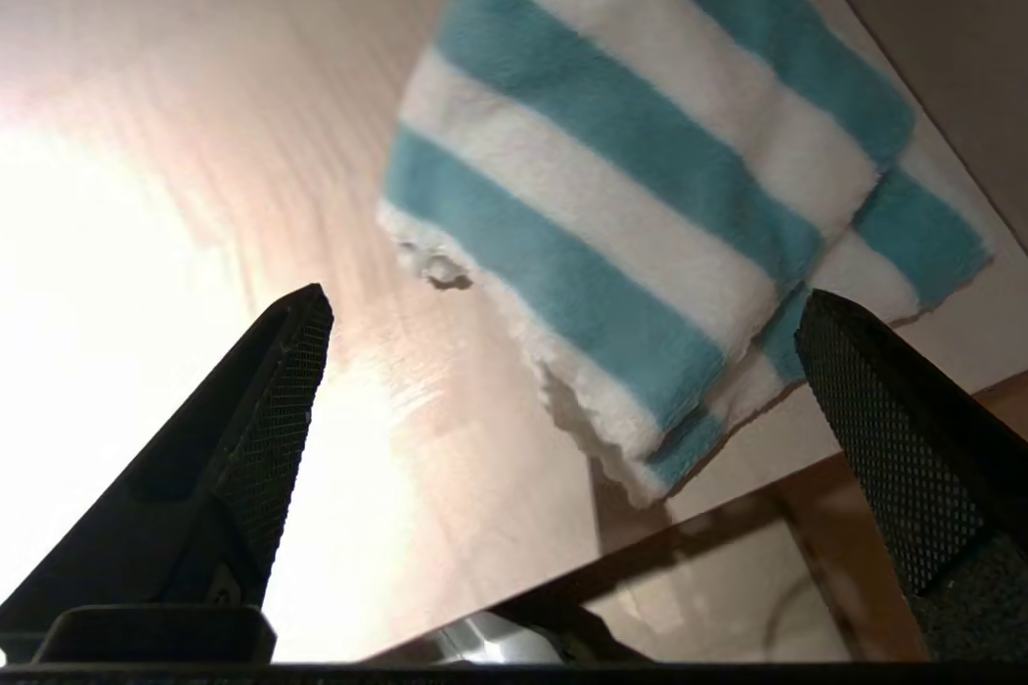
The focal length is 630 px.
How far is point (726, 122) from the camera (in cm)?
21.3
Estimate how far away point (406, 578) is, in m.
0.257
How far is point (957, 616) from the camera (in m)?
0.075
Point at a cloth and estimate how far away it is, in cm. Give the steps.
Location: (633, 224)
Endpoints: (509, 330), (831, 18)
Span in pixels = sqrt((831 - 509)^2 + (330 - 18)^2) = 448 px
Physical span ≈ 15.9 cm
Distance = focal length * physical span / span in pixels = 630 * 15.9 / 448 = 22.4 cm
